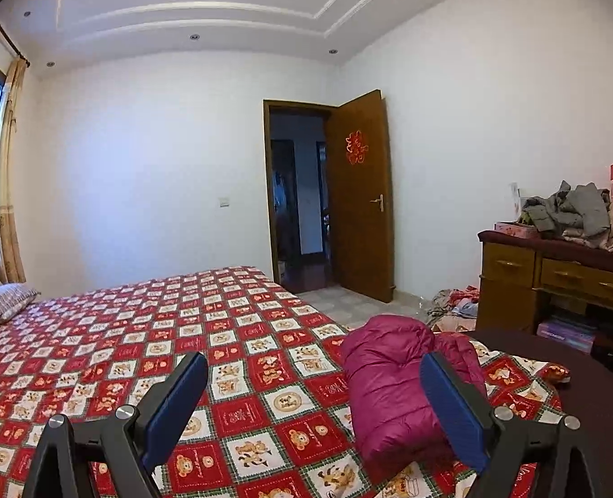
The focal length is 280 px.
**Question:** For this image, determine the depth of the point at [518, 285]. [m]
**Answer:** ~0.9 m.

**Question:** Between the point at [286, 280] and the point at [296, 445], which is nearer the lens?
**Answer:** The point at [296, 445].

**Question:** Which is nearer to us in this shot, the point at [443, 144] or the point at [181, 64]?
**Answer:** The point at [443, 144].

**Question:** How far away from the viewer does the point at [186, 59] sit, in m?
**Answer:** ~2.1 m.

**Question:** Determine the distance from the point at [443, 144] to the point at [518, 285]. [m]
**Answer:** ~1.3 m.

**Question:** Find the distance between the point at [186, 59] and the point at [135, 120]. [m]
**Answer:** ~0.8 m.

